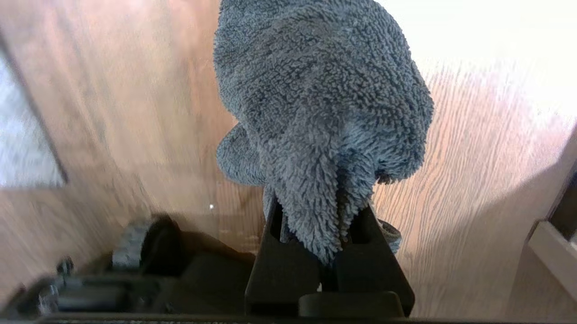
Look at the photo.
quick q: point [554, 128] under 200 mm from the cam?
no
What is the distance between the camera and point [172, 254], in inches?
22.1 in
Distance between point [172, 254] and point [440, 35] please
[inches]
23.0 in
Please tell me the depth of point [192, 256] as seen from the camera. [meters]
0.642 m
